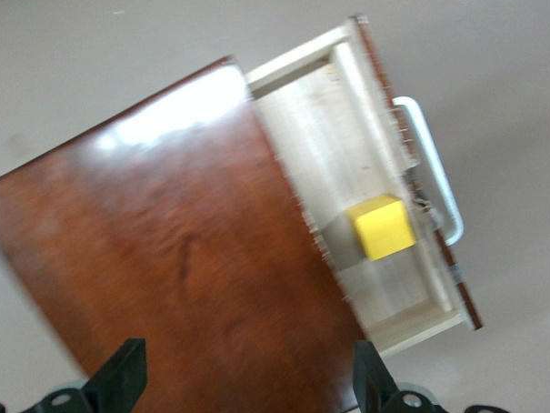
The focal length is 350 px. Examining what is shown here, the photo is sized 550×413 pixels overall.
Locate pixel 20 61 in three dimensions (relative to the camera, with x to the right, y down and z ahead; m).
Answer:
(-0.340, -0.194, 0.469)

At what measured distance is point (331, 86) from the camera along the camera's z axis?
0.37 metres

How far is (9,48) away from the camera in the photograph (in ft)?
1.53

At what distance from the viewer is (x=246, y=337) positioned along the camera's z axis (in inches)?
12.74

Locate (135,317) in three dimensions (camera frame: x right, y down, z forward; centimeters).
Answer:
(-12.7, 10.0, 31.6)

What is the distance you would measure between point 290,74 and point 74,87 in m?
0.32

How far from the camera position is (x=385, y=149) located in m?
0.34

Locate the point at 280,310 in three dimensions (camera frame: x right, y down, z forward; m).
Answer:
(0.005, 0.095, 0.320)

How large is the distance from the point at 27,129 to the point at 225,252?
0.38 metres

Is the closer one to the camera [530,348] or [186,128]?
[186,128]

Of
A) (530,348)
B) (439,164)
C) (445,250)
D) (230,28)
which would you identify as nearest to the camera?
(445,250)

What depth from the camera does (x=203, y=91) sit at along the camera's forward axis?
0.933 feet

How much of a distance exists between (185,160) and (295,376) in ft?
0.74

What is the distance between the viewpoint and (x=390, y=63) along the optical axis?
483mm

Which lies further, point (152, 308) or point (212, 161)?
point (152, 308)

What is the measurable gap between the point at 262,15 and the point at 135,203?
0.32 m

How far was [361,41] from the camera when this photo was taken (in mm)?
303

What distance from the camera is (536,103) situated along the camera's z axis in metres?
0.50

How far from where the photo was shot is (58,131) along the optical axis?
488 mm

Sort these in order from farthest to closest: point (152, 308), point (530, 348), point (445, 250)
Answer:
point (530, 348)
point (445, 250)
point (152, 308)

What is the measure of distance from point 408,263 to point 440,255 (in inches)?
2.47

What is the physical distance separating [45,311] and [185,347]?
0.13m
